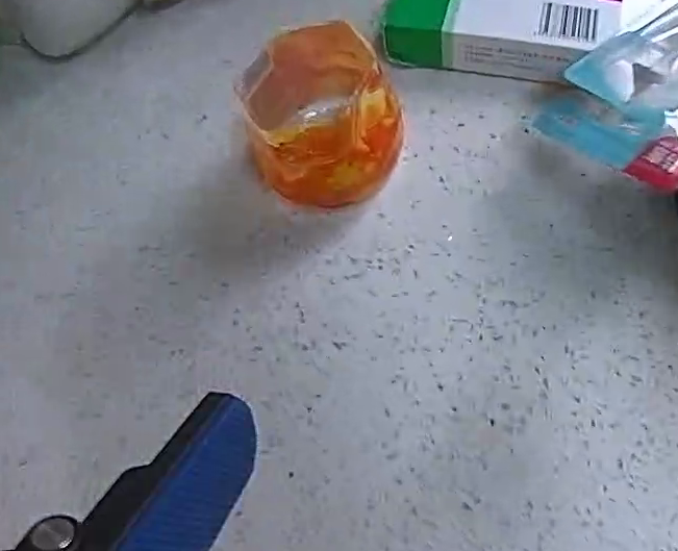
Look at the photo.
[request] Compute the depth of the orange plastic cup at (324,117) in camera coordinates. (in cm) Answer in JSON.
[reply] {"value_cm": 22.6}
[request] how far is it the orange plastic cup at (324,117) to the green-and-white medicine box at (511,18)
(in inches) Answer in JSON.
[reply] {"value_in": 4.1}
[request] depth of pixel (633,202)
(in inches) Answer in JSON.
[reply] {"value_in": 9.5}
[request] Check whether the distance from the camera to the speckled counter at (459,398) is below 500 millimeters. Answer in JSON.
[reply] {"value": true}
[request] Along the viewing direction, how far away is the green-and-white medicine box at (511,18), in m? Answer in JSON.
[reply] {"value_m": 0.261}
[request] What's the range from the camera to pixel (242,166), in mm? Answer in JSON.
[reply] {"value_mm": 290}
